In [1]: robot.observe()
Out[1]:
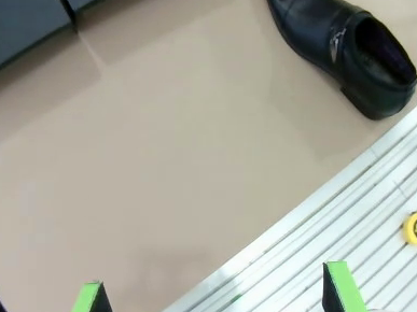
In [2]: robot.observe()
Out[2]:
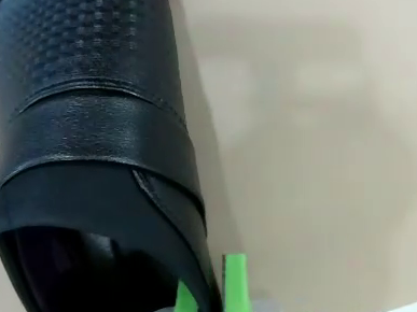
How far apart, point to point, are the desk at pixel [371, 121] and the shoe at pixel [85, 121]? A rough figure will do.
Approximately 14 centimeters.
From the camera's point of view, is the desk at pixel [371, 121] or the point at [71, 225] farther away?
The desk at pixel [371, 121].
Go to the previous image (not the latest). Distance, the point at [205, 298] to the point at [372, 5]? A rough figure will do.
Approximately 55 centimeters.
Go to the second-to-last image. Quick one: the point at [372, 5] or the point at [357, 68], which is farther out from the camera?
The point at [372, 5].
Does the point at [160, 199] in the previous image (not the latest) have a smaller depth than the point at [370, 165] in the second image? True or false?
False.
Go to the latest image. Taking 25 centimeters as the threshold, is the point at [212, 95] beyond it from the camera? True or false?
False.
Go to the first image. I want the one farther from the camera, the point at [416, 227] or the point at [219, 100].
The point at [416, 227].
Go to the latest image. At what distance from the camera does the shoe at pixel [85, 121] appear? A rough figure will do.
Approximately 11 centimeters.
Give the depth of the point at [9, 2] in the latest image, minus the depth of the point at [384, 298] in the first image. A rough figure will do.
-46 centimeters.
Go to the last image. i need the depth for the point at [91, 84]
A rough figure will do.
Approximately 11 centimeters.
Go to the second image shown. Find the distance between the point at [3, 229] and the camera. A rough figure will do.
Approximately 10 centimeters.
